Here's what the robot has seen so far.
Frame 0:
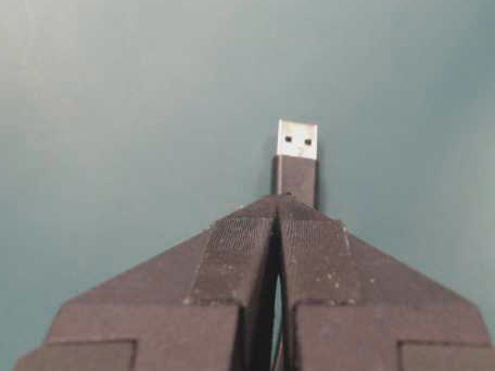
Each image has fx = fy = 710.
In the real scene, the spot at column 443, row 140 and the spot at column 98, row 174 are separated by 99mm, point to point.
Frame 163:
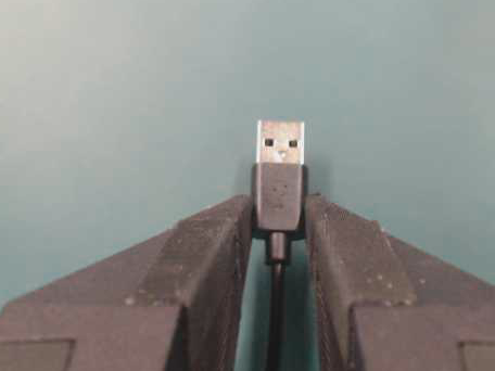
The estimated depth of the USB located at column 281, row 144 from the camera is 169mm.
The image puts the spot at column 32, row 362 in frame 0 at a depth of 76mm.
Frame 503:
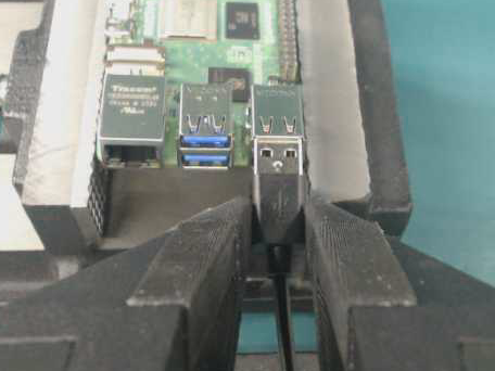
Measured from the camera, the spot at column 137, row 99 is 172mm away.
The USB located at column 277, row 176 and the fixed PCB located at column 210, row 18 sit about 58mm from each other.
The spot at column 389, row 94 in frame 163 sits 178mm from the camera.
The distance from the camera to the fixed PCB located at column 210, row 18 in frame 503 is 202mm.
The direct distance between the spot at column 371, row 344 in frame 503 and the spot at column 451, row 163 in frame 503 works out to 180mm.
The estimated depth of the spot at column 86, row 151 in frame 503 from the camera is 178mm.
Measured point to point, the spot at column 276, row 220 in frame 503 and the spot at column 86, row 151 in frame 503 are 51mm apart.
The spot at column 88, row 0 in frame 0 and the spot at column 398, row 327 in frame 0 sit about 162mm from each other.
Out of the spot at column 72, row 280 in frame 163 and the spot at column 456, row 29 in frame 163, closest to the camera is the spot at column 72, row 280 in frame 163.
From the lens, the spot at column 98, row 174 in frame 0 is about 194mm away.
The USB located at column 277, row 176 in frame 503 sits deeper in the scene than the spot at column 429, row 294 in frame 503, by 79mm.
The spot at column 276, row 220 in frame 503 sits 168mm from the camera.
